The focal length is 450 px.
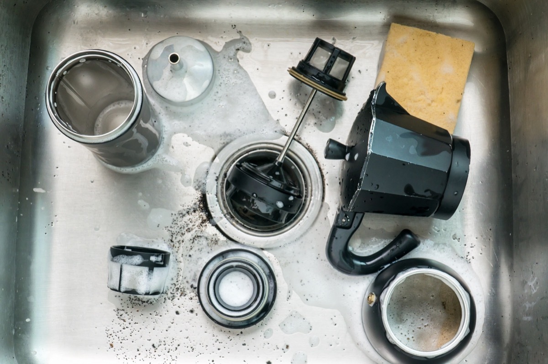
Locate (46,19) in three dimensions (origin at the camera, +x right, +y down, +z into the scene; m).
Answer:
(-0.33, -0.24, 0.66)

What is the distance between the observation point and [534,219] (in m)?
0.61

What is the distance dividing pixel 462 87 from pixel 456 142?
13 centimetres

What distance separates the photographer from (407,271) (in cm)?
55

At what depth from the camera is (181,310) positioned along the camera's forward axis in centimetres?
64

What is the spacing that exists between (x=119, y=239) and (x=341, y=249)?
312 mm

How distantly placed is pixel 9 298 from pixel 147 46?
1.33 ft

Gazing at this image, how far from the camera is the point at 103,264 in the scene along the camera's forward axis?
643 mm

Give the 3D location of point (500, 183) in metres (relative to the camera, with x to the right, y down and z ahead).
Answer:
(0.33, 0.00, 0.65)

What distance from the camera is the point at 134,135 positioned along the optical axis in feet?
1.80

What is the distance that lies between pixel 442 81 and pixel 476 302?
31cm

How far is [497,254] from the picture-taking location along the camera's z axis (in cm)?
65

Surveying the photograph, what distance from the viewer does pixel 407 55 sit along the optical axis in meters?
0.63

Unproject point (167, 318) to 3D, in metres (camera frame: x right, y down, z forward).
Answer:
(-0.15, 0.19, 0.64)

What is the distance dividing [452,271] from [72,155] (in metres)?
0.55

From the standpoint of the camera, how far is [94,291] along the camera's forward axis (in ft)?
2.10

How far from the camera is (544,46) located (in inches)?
23.1

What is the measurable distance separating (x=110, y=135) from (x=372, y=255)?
0.37m
